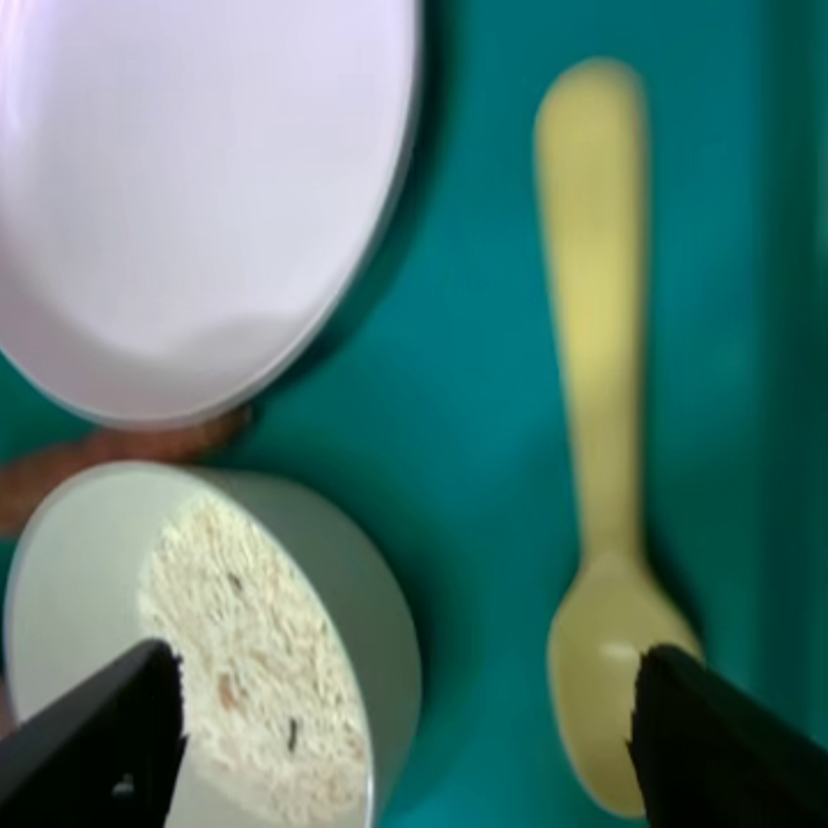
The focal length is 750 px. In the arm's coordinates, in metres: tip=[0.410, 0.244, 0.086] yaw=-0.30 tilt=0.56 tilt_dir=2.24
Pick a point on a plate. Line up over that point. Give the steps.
Plate: at (164, 136)
Spot straight below the gripper: (572, 532)
Gap right in the picture ≈ -0.126 m
Gap up in the picture ≈ 0.098 m
Picture right, in the arm's axes = (cos(yaw), sin(yaw)) = (cos(-0.30), sin(-0.30)) = (0.955, -0.296)
Picture up, in the arm's axes = (-sin(yaw), cos(yaw)) = (0.296, 0.955)
Move = gap right * picture right + gap up * picture up = -0.126 * (0.955, -0.296) + 0.098 * (0.296, 0.955) = (-0.091, 0.131) m
Target = tip + move = (0.410, 0.244) + (-0.091, 0.131) = (0.319, 0.375) m
Distance to move = sqrt((-0.091)^2 + 0.131^2) = 0.160 m
Lined up already (within 0.02 m)? 0.160 >= 0.02, so no
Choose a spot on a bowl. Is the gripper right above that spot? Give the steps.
Bowl: at (72, 622)
Spot straight below the gripper: (572, 532)
Gap right in the picture ≈ -0.142 m
Gap up in the picture ≈ -0.043 m
Picture right, in the arm's axes = (cos(yaw), sin(yaw)) = (cos(-0.30), sin(-0.30)) = (0.955, -0.296)
Picture up, in the arm's axes = (-sin(yaw), cos(yaw)) = (0.296, 0.955)
Move = gap right * picture right + gap up * picture up = -0.142 * (0.955, -0.296) + (-0.043) * (0.296, 0.955) = (-0.148, 0.001) m
Target = tip + move = (0.410, 0.244) + (-0.148, 0.001) = (0.262, 0.245) m
Distance to move = sqrt((-0.148)^2 + 0.001^2) = 0.148 m
Lined up (within 0.02 m)? 0.148 >= 0.02, so no
